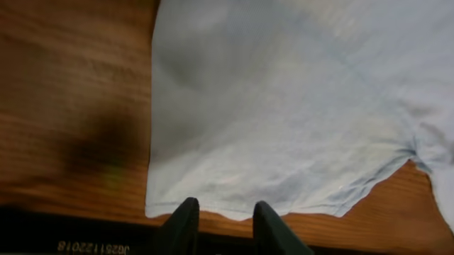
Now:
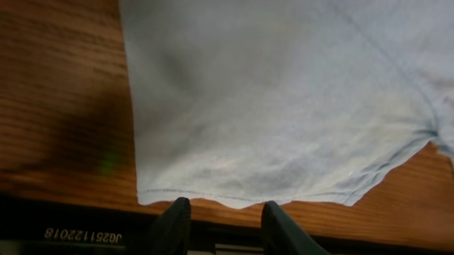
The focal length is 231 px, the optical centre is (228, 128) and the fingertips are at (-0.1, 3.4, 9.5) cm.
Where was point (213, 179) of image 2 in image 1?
[217, 193]
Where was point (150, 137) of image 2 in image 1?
[164, 155]
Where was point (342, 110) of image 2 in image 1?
[334, 132]
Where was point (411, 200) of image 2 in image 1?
[394, 210]
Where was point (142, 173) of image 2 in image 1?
[151, 187]
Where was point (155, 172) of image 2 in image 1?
[164, 187]
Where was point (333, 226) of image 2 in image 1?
[324, 236]
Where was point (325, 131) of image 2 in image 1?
[319, 150]
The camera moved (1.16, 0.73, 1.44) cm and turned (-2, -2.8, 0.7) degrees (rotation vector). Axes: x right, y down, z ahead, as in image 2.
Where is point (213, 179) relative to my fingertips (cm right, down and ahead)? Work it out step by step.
Same point in image 1: (217, 193)
Lens distortion: small
Corrected for the turn = (217, 193) rotated by (2, 2.8, -0.7) degrees = (229, 184)
Parallax in x = 229 - 213 = 16 px
Pixels from centre = 229 - 228 = 1 px
Depth = (focal length × move right - pixels from centre × move ahead) / parallax = (231 × 1.16 - 1 × 1.44) / 16 = (267.96 - 1.44) / 16 = 266.52 / 16 = 16.7 cm
Right of the camera = (x - centre x) × depth / focal length = (213 - 228) × 16.7 / 231 = -1.1 cm
Down from the camera = (y - centre y) × depth / focal length = (179 - 128) × 16.7 / 231 = 3.7 cm
From the fingertips = (right, down, depth) - fingertips = (-1.1, 3.7, 16.7) - (-0.1, 3.4, 9.5) = (-1.0, 0.3, 7.2) cm
Would closing now pinch that exact spot? no
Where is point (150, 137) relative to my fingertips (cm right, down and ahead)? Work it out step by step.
Same point in image 1: (164, 155)
Lens distortion: small
Corrected for the turn = (164, 155) rotated by (2, 2.8, -0.7) degrees = (176, 147)
Parallax in x = 176 - 150 = 26 px
Pixels from centre = 176 - 228 = -52 px
Depth = (focal length × move right - pixels from centre × move ahead) / parallax = (231 × 1.16 - (-52) × 1.44) / 26 = (267.96 - (-74.88)) / 26 = 342.84 / 26 = 13.2 cm
Right of the camera = (x - centre x) × depth / focal length = (150 - 228) × 13.2 / 231 = -4.5 cm
Down from the camera = (y - centre y) × depth / focal length = (137 - 128) × 13.2 / 231 = 0.5 cm
From the fingertips = (right, down, depth) - fingertips = (-4.5, 0.5, 13.2) - (-0.1, 3.4, 9.5) = (-4.4, -2.9, 3.7) cm
Would closing now pinch that exact spot? no
